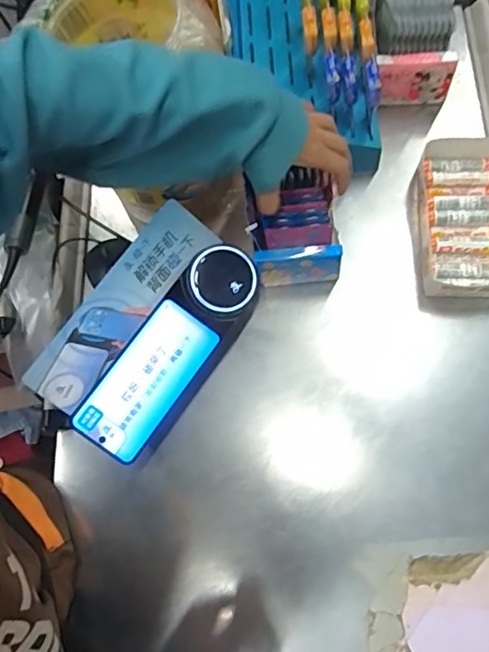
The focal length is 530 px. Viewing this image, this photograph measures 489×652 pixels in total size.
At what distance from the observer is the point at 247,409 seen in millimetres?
564

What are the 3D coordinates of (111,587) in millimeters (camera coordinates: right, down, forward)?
(-131, 257, 527)

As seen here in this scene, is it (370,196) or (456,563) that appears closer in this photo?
(456,563)

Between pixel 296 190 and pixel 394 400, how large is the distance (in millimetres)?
243

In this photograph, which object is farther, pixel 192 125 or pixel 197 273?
pixel 197 273

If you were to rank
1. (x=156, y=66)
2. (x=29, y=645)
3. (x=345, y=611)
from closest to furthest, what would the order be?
(x=29, y=645) → (x=156, y=66) → (x=345, y=611)

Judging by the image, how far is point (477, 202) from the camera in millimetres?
576

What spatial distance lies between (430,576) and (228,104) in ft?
1.49

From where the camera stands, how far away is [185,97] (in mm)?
387

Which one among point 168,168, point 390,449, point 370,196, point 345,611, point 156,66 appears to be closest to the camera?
point 156,66

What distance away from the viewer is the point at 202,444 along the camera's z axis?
55.9cm

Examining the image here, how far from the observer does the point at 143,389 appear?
522mm

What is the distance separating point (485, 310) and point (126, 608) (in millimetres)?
478

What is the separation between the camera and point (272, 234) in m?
0.52

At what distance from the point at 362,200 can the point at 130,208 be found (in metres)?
0.27

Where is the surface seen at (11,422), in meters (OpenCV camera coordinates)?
(-0.492, 0.204, 1.132)

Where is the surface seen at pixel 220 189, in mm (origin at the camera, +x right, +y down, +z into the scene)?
(-28, -166, 643)

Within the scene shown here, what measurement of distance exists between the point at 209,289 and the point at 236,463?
182 millimetres

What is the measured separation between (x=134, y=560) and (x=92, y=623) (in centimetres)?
6.9

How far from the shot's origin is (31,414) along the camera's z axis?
1139 mm

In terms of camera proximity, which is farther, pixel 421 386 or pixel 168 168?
pixel 421 386

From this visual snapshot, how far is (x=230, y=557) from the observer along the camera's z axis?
522mm

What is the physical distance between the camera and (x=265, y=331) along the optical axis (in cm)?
59.0
